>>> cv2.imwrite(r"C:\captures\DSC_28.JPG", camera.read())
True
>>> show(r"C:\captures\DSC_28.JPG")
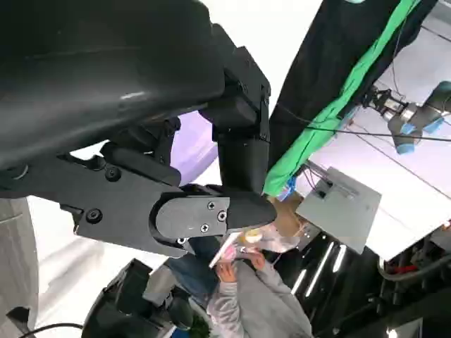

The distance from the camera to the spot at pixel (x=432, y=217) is 2.0 m.
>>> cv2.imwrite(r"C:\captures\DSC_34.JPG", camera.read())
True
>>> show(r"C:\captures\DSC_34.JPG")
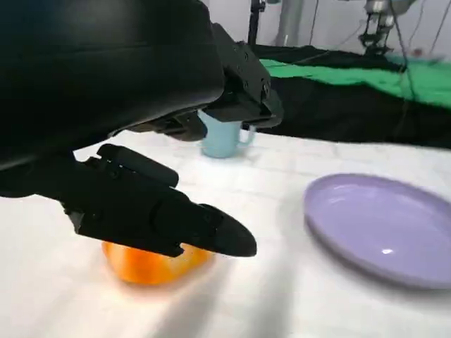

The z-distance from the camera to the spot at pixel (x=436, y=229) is 0.3 m.
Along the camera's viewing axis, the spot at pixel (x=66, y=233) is 0.3 m out.
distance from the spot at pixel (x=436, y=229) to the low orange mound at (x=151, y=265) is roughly 0.3 m
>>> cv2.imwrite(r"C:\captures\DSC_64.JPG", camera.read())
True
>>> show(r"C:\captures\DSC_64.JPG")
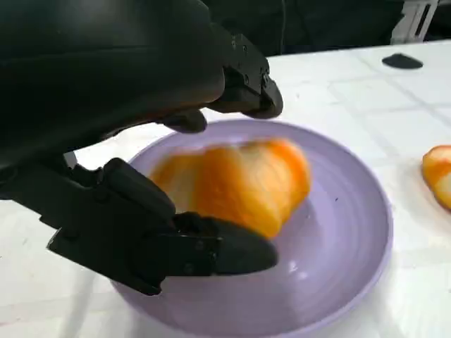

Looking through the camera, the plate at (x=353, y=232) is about 0.2 m away.
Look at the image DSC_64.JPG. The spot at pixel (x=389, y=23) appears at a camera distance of 0.7 m.
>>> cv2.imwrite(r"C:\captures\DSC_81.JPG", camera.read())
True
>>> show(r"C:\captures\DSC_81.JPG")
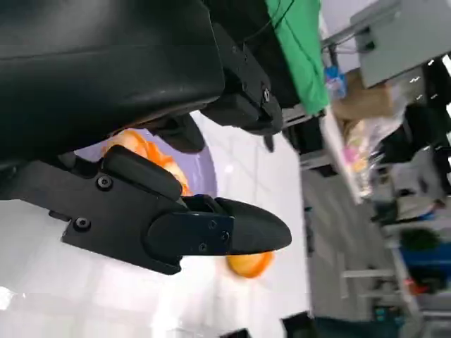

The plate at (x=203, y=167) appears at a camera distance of 0.4 m.
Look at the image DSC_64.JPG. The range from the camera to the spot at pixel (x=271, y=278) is 0.2 m.
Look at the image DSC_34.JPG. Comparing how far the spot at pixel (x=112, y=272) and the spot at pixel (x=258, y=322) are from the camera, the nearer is the spot at pixel (x=258, y=322).
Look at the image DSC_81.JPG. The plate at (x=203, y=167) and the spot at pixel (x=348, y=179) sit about 0.9 m from each other.
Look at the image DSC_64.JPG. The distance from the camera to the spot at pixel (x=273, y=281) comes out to 0.2 m.
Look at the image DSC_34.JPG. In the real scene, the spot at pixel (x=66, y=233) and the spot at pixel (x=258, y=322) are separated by 0.2 m, point to point.
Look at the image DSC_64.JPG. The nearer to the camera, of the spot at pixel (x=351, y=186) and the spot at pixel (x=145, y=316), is the spot at pixel (x=145, y=316).
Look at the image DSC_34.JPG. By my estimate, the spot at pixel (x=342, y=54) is 1.2 m from the camera.
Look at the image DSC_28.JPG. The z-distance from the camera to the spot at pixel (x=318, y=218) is 1.4 m.
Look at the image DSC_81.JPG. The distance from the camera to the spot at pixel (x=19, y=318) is 0.2 m.
